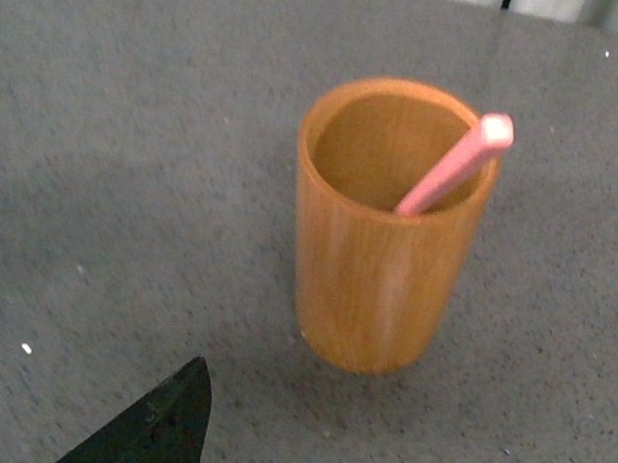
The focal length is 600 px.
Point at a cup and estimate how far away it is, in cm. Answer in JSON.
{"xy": [376, 271], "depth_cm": 22.6}
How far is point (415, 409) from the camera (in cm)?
30.1
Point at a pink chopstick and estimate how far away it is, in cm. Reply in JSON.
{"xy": [490, 138], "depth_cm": 13.5}
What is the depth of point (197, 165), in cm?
38.0
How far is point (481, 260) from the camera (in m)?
0.368
